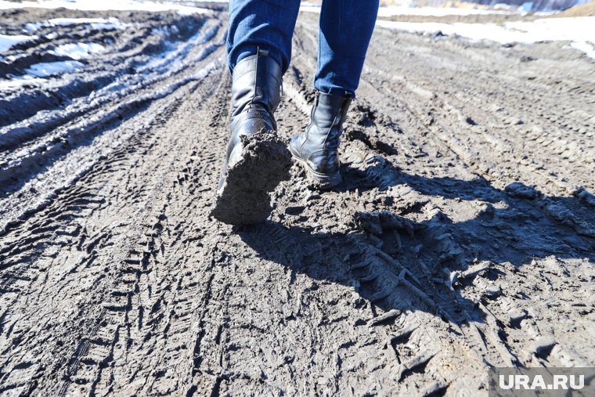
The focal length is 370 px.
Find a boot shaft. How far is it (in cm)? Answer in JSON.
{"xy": [256, 84], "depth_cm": 63.7}
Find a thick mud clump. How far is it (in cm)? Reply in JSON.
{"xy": [253, 180], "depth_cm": 59.2}
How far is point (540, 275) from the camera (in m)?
0.651
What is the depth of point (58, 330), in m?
0.563
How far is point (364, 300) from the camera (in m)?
0.615
